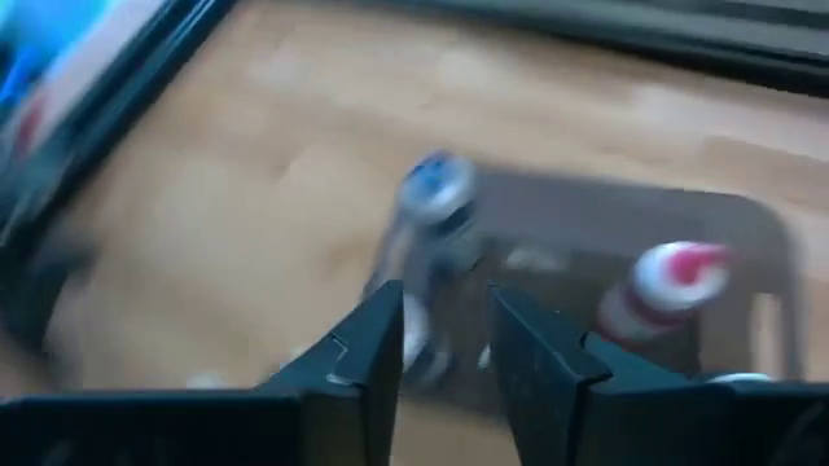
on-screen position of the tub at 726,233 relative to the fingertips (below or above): above
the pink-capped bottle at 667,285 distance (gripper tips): 12.4cm
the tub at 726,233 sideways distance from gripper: right 15.8cm
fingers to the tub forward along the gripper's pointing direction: 11.5cm
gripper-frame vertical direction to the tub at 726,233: down
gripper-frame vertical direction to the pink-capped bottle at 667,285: down
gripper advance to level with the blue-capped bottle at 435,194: 12.3cm
